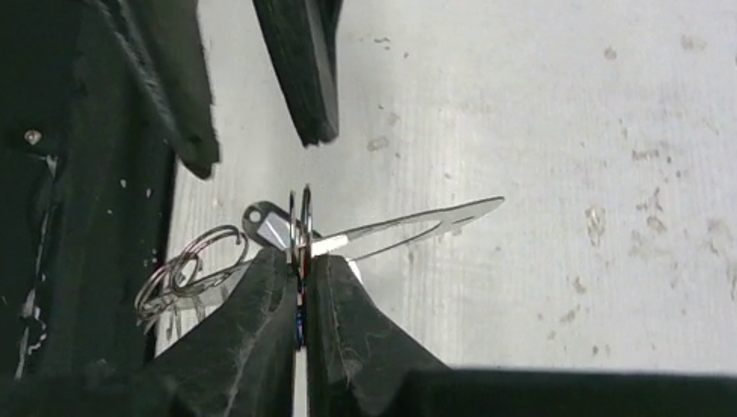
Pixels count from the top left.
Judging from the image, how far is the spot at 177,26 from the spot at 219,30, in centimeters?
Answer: Roughly 24.8cm
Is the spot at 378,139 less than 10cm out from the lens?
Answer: No
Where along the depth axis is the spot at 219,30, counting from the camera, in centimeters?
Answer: Roughly 36.9cm
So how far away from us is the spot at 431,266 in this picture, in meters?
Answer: Roughly 0.348m
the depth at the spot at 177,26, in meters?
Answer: Roughly 0.134m
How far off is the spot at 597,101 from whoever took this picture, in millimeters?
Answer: Roughly 376mm
